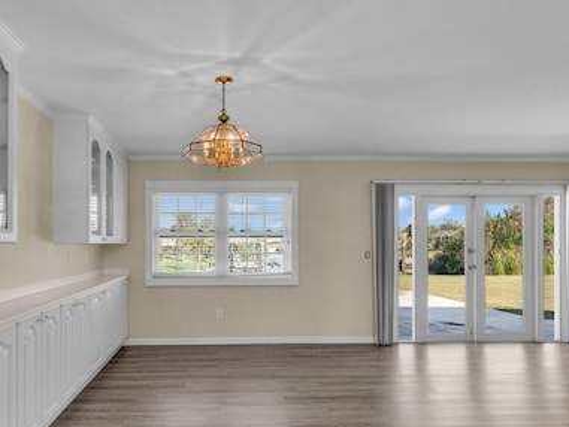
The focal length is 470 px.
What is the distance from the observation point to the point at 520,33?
275 centimetres

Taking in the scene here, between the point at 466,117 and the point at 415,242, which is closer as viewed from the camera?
the point at 466,117

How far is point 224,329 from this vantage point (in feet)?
19.6

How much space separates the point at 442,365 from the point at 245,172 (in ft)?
10.4

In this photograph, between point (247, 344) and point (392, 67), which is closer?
point (392, 67)

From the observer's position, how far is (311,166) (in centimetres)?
622

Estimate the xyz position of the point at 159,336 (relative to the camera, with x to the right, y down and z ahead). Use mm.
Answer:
(-1609, 1572, 5820)

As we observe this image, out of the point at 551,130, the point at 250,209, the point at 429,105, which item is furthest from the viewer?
the point at 250,209

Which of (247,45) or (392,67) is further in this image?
(392,67)

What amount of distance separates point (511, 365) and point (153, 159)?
4.71 meters

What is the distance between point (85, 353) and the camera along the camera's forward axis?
12.5 ft

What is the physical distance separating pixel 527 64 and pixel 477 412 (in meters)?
2.51

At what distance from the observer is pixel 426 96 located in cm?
382

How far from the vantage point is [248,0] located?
7.27ft

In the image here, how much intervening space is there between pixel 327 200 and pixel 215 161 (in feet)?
10.1

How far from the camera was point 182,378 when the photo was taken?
14.4 feet

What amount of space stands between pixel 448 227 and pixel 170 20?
16.5 ft

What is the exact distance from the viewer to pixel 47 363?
9.46ft

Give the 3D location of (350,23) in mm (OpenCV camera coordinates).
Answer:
(318, -960, 2499)

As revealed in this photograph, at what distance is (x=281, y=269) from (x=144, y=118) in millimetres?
2834

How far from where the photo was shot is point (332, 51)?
284cm

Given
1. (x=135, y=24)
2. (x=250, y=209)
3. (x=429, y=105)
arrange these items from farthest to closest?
1. (x=250, y=209)
2. (x=429, y=105)
3. (x=135, y=24)

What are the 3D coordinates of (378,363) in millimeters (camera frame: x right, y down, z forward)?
(990, 1622, 5190)
